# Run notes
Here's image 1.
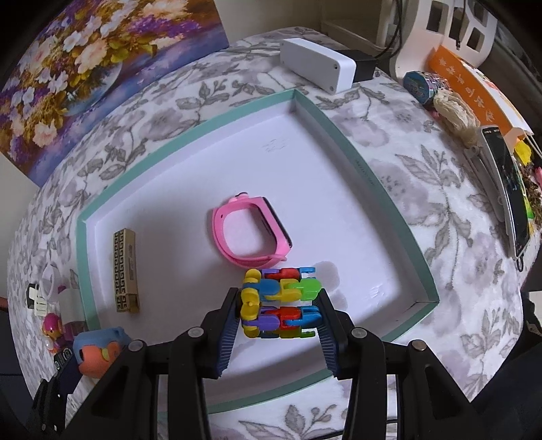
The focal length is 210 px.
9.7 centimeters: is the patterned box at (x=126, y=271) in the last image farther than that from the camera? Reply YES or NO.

YES

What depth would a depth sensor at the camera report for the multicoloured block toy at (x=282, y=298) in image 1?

about 9.8 centimeters

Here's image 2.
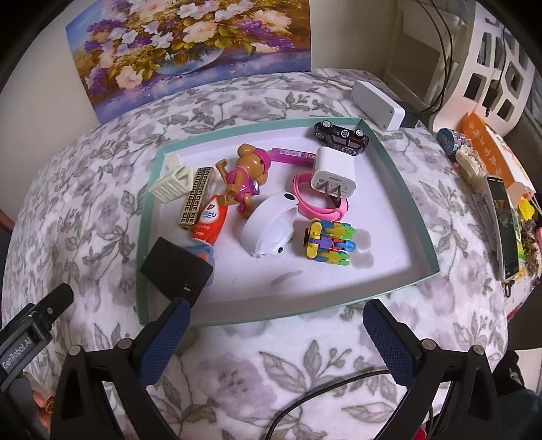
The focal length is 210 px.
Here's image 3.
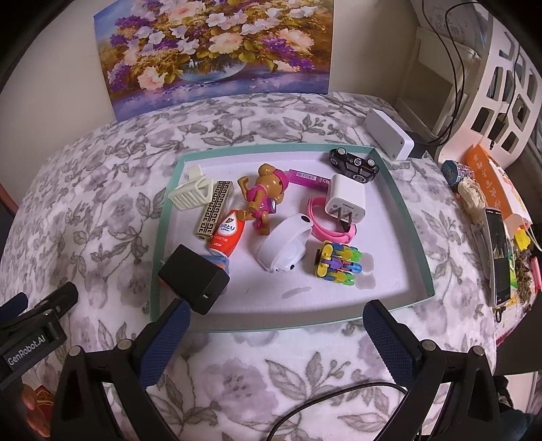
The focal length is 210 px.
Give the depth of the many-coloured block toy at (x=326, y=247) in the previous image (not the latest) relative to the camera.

about 16.6 centimeters

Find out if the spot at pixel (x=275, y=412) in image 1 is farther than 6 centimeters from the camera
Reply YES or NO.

YES

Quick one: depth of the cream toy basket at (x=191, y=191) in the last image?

about 22.3 centimeters

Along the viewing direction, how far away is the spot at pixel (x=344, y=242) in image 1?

about 15.6 centimeters

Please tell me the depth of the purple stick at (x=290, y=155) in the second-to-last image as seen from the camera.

about 23.9 centimeters

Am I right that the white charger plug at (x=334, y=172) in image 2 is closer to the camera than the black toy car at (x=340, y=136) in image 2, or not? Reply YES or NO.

YES

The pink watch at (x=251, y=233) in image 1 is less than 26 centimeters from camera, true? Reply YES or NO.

YES

